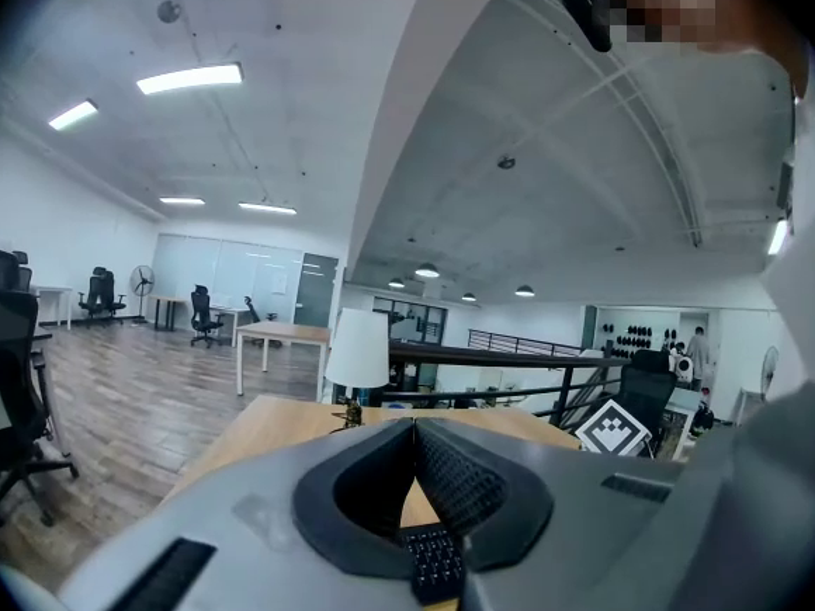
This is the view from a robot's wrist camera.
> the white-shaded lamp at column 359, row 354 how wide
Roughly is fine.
13 cm
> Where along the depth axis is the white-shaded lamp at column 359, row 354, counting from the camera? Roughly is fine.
46 cm
